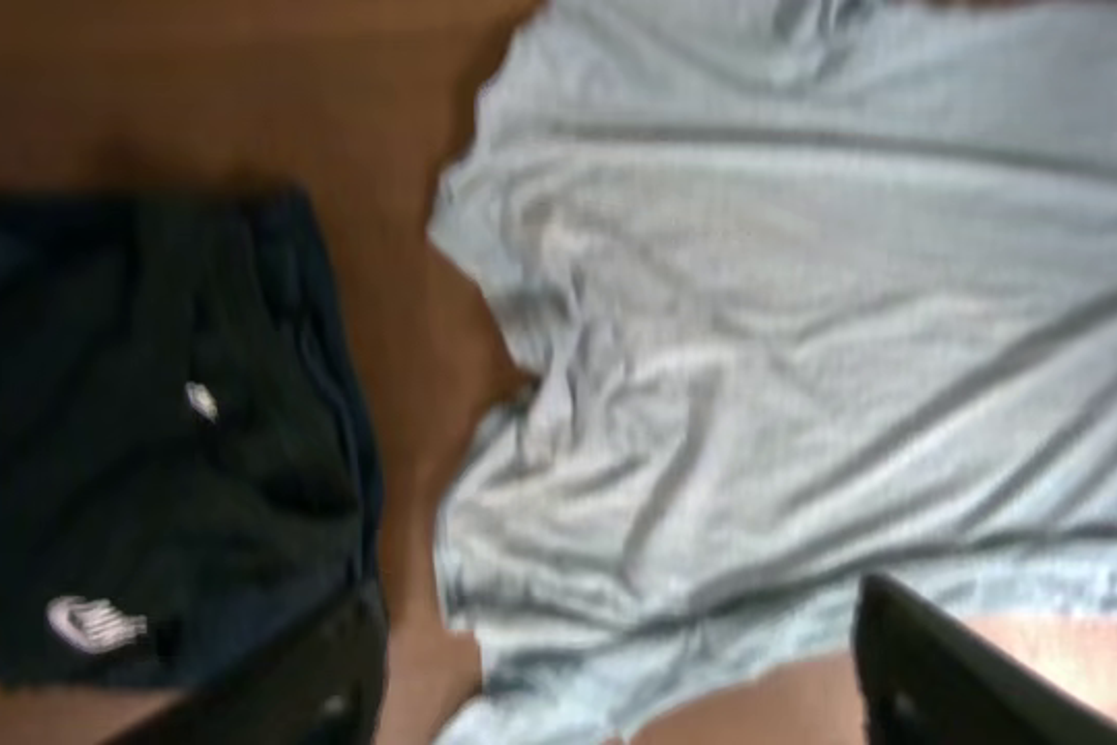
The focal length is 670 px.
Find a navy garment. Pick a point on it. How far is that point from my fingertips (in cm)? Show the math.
Where the fingertips would meet: pixel (618, 611), depth: about 9.5 cm
Navy garment: pixel (141, 505), depth: about 29.6 cm
Ahead = object depth - fingertip depth = 29.6 - 9.5 = 20.1 cm
Right of the fingertips: about -21.5 cm
Down from the fingertips: about 2.5 cm
Total distance = sqrt(ahead^2 + right^2 + down^2) = sqrt(20.1^2 + (-21.5)^2 + 2.5^2) = 29.5 cm
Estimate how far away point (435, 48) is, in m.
0.372
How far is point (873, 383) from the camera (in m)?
0.396
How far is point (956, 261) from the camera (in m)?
0.396
